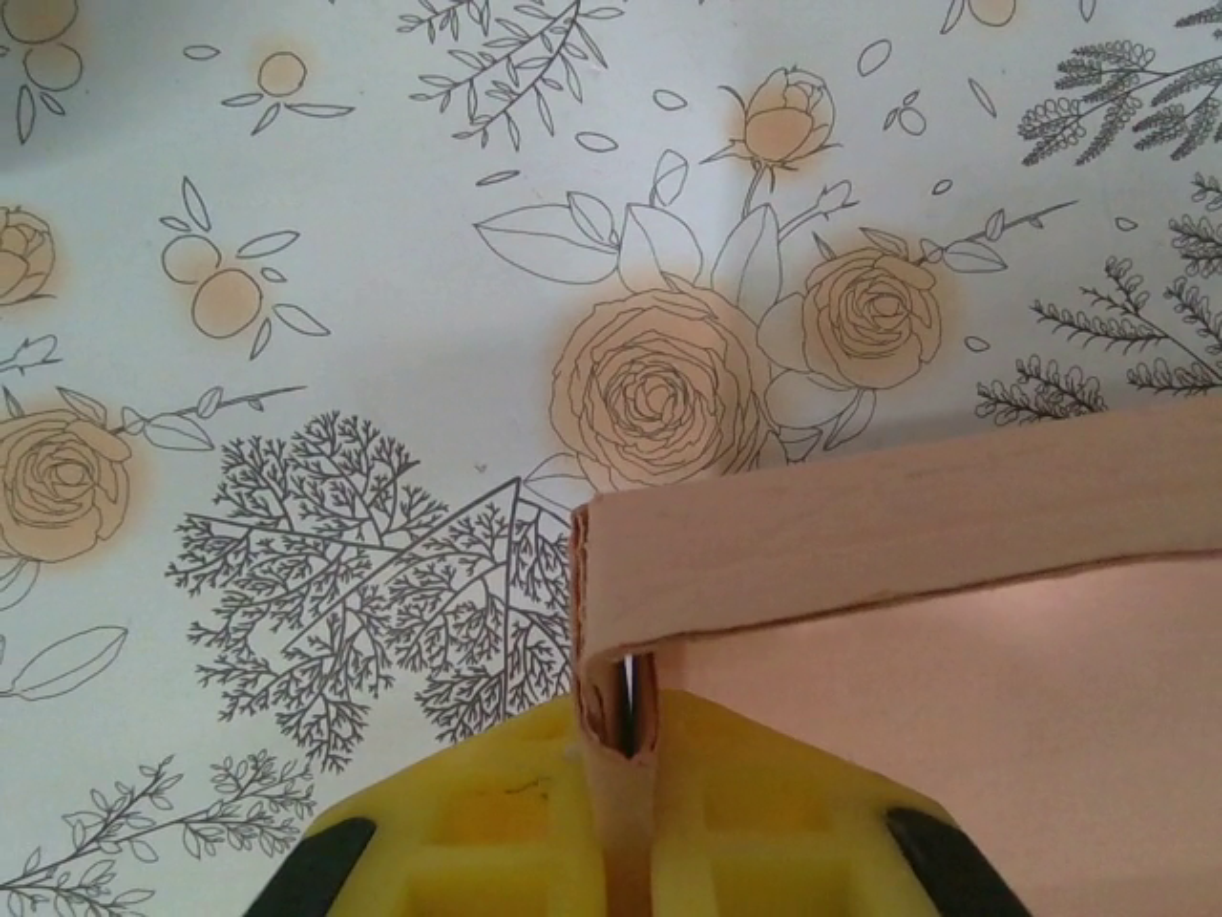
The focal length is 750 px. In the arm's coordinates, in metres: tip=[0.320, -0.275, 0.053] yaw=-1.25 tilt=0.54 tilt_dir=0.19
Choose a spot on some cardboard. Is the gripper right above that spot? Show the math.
Cardboard: pixel (739, 562)
Going straight down, the gripper lands at: (613, 674)
Gap right in the image ≈ 0.009 m
Gap up in the image ≈ 0.022 m
Image right, in the arm's axes = (cos(yaw), sin(yaw)) = (cos(-1.25), sin(-1.25)) = (0.315, -0.949)
Image up, in the arm's axes = (-sin(yaw), cos(yaw)) = (0.949, 0.315)
Move = gap right × image right + gap up × image up = 0.009 × (0.315, -0.949) + 0.022 × (0.949, 0.315) = (0.024, -0.002) m
New position = tip + move = (0.320, -0.275) + (0.024, -0.002) = (0.344, -0.277) m
Length of the move = √(0.024² + (-0.002)²) = 0.024 m
Lined up (within 0.02 m)? 0.024 ≥ 0.02, so no
